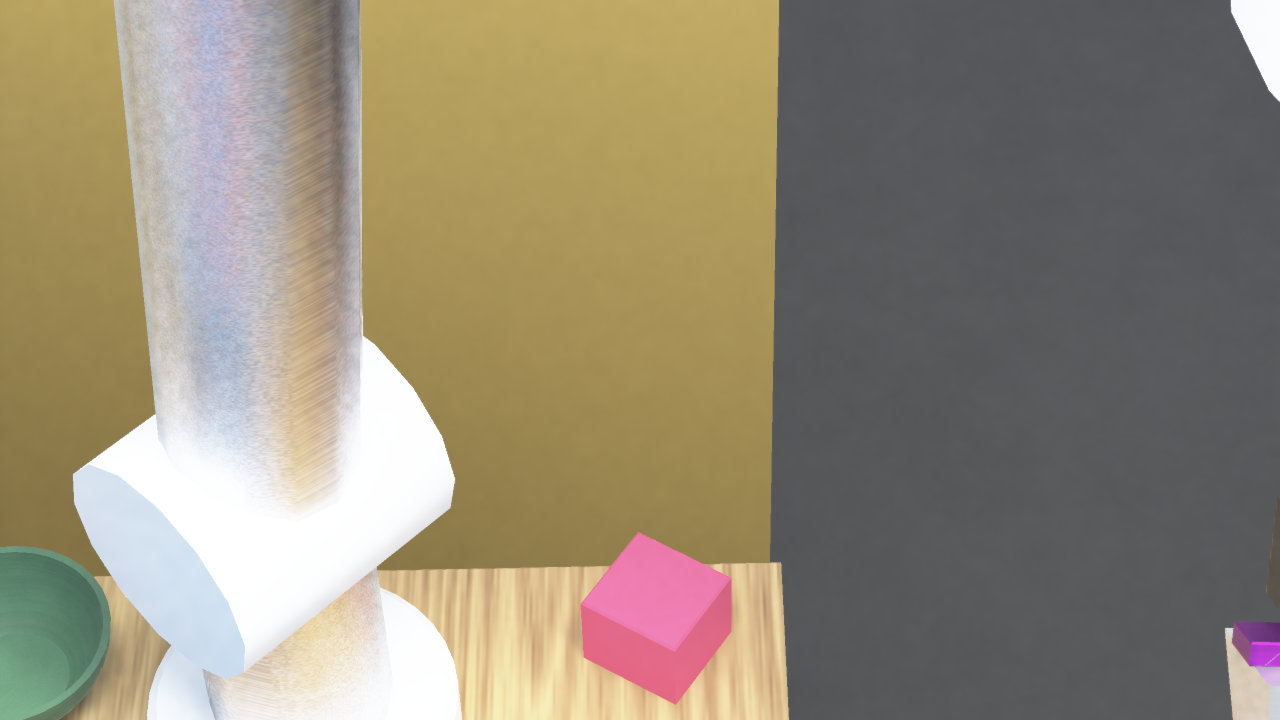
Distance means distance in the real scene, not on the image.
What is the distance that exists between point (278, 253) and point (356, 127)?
0.04 meters

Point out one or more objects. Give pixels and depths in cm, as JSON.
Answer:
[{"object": "block", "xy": [656, 617], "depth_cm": 116.9}]

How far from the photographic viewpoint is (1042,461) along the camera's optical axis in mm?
2375

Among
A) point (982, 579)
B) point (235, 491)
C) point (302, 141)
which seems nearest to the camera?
point (302, 141)

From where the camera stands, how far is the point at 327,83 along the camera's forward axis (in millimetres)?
853

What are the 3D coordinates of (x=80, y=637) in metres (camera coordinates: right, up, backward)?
(-0.222, -0.110, -1.202)

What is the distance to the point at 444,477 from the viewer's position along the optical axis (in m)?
1.06

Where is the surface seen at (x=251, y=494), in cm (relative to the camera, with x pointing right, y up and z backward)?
(-12.8, -4.4, -99.9)

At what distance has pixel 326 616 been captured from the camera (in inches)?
42.10

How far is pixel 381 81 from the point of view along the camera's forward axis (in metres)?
1.44

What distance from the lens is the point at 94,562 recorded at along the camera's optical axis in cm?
171.4

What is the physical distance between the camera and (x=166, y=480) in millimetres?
1008

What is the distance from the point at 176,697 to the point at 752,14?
0.45 m

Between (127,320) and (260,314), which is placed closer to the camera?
(260,314)

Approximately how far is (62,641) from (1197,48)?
1.69 meters

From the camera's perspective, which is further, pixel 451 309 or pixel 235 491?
pixel 451 309

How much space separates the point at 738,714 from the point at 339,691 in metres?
0.17

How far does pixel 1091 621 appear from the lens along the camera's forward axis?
2.27 metres
